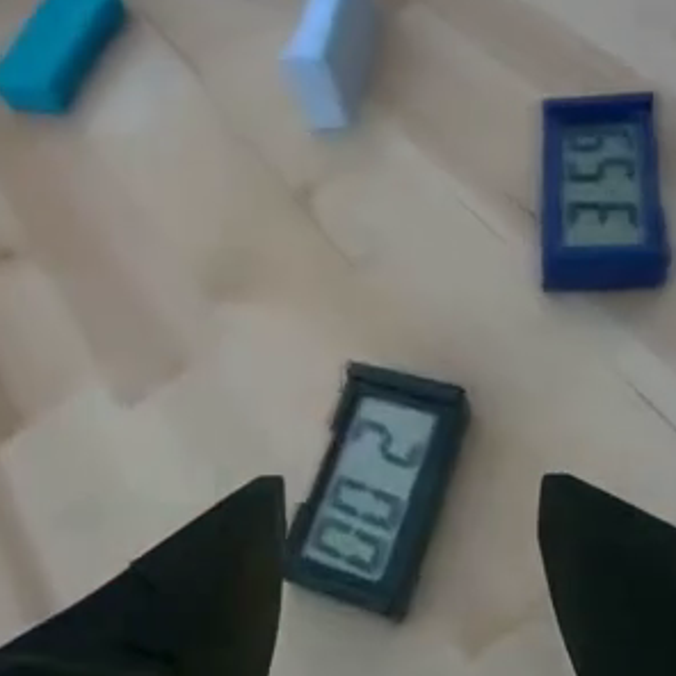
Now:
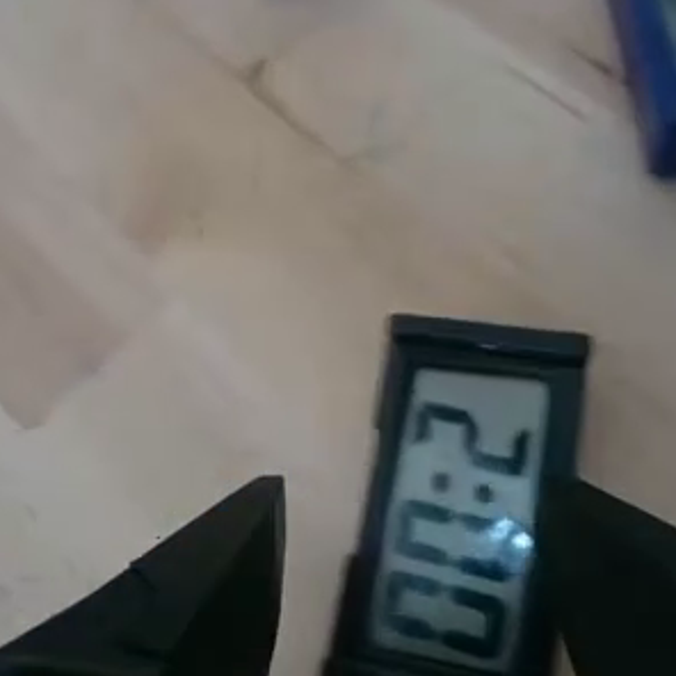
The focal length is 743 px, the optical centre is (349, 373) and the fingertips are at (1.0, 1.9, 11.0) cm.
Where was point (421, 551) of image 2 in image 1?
[343, 506]
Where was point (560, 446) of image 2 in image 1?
[436, 455]
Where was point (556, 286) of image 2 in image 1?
[465, 354]
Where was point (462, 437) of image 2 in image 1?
[380, 442]
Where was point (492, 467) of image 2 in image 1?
[394, 462]
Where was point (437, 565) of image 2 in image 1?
[351, 515]
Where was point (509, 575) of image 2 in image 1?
[391, 526]
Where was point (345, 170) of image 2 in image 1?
[348, 266]
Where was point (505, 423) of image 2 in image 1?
[408, 437]
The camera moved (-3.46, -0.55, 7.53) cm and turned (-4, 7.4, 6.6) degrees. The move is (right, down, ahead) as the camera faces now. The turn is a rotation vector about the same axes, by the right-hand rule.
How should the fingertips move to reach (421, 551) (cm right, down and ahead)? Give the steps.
Same point in image 1: (343, 506)
Lens distortion: small
Without the rotation = (343, 506) rotated by (4, -7.4, -6.6) degrees = (260, 459)
Parallax in x = 260 − 421 = -161 px
Pixels from centre = 260 − 349 = -89 px
Depth = (focal length × move right − pixels from centre × move ahead) ÷ parallax = (743 × (-3.46) − (-89) × 7.53) ÷ (-161) = (-2570.78 − (-670.17)) ÷ (-161) = -1900.61 ÷ (-161) = 11.8 cm
Right of the camera = (x − centre x) × depth ÷ focal length = (421 − 349) × 11.8 ÷ 743 = 1.1 cm
Down from the camera = (y − centre y) × depth ÷ focal length = (551 − 373) × 11.8 ÷ 743 = 2.8 cm
From the fingertips = (right, down, depth) − fingertips = (1.1, 2.8, 11.8) − (1.0, 1.9, 11.0) = (0.1, 0.9, 0.8) cm
Between the fingers? maybe
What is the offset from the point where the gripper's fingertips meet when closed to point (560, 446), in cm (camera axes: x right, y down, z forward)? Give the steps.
Same point in image 1: (436, 455)
Lens distortion: small
Without the rotation = (436, 455) rotated by (4, -7.4, -6.6) degrees = (345, 398)
Parallax in x = 345 − 560 = -215 px
Pixels from centre = 345 − 349 = -4 px
Depth = (focal length × move right − pixels from centre × move ahead) ÷ parallax = (743 × (-3.46) − (-4) × 7.53) ÷ (-215) = (-2570.78 − (-30.12)) ÷ (-215) = -2540.66 ÷ (-215) = 11.8 cm
Right of the camera = (x − centre x) × depth ÷ focal length = (560 − 349) × 11.8 ÷ 743 = 3.4 cm
Down from the camera = (y − centre y) × depth ÷ focal length = (446 − 373) × 11.8 ÷ 743 = 1.2 cm
From the fingertips = (right, down, depth) − fingertips = (3.4, 1.2, 11.8) − (1.0, 1.9, 11.0) = (2.4, -0.7, 0.8) cm
Between the fingers? maybe
